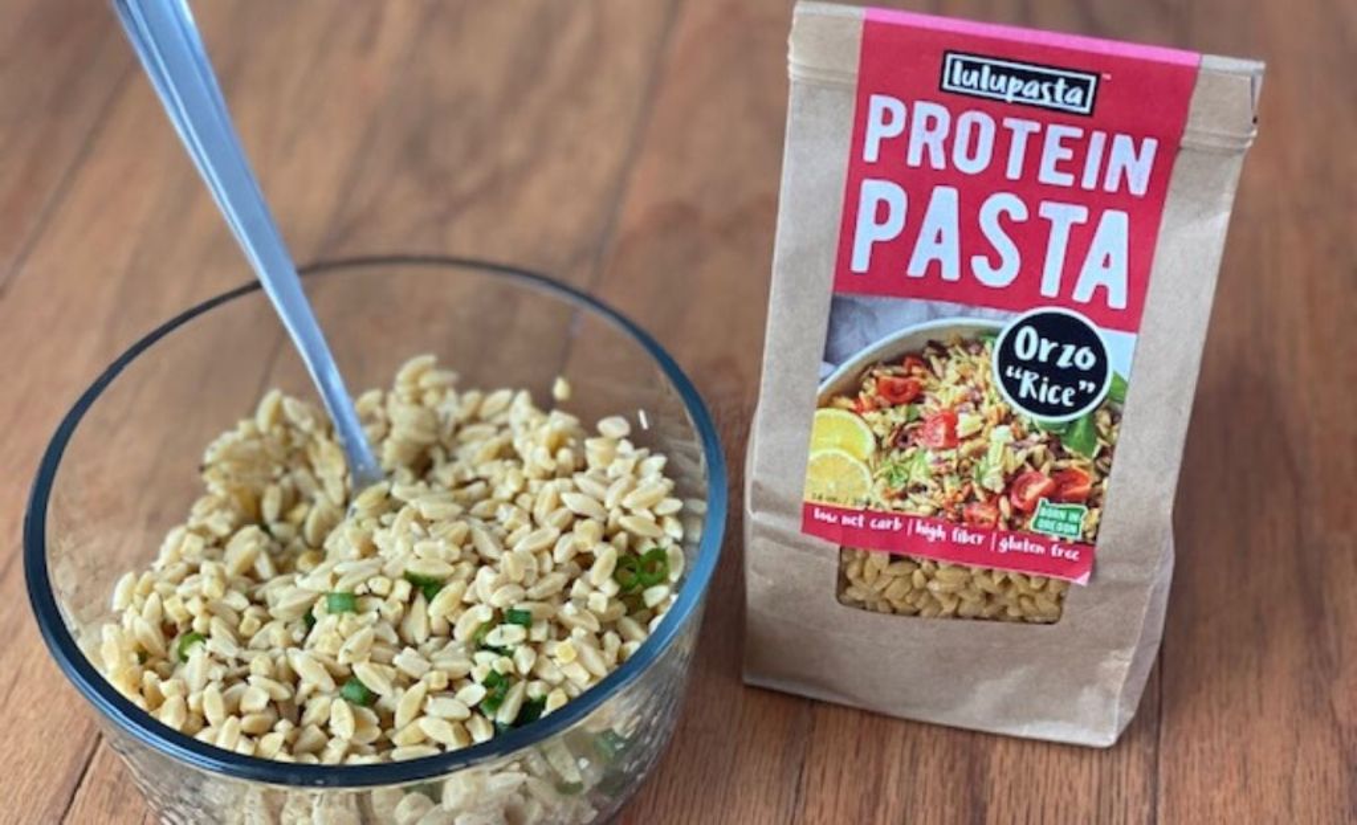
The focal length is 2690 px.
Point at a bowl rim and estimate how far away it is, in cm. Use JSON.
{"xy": [382, 770], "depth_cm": 69.0}
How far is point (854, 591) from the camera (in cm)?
76.4
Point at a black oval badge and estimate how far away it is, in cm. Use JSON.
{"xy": [1052, 364], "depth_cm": 71.2}
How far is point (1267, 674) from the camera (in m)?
0.794
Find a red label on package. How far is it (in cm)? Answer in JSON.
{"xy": [991, 288], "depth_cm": 70.9}
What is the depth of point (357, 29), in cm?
101.8
